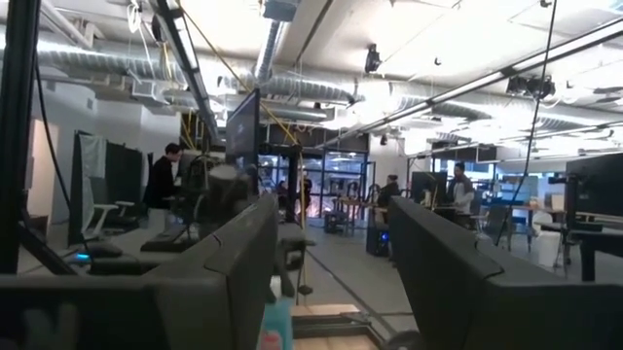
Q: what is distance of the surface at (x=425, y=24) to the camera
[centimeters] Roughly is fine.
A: approx. 348 centimeters
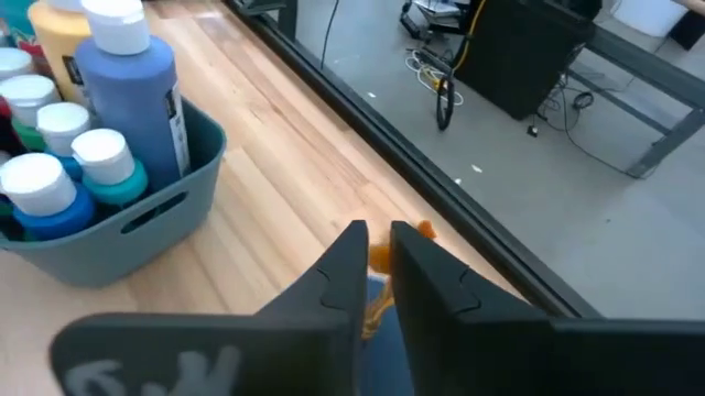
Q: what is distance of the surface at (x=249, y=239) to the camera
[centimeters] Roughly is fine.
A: approx. 30 centimeters
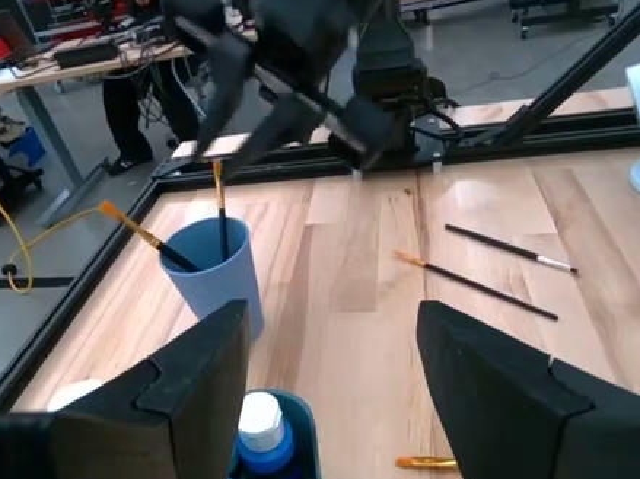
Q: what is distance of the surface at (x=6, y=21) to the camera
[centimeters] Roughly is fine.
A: approx. 226 centimeters
